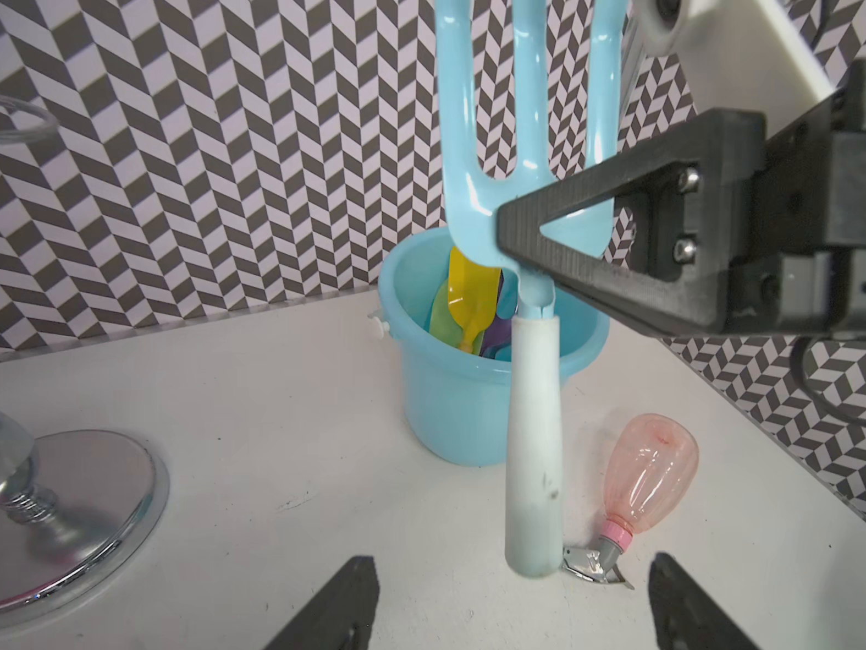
Question: Tell me the actual length of the translucent pink spray bottle. (in centimeters)
Answer: About 16.3 cm.

Question: Please identify which of the pale blue plastic fork and the pale blue bucket is nearest the camera.
Answer: It's the pale blue plastic fork.

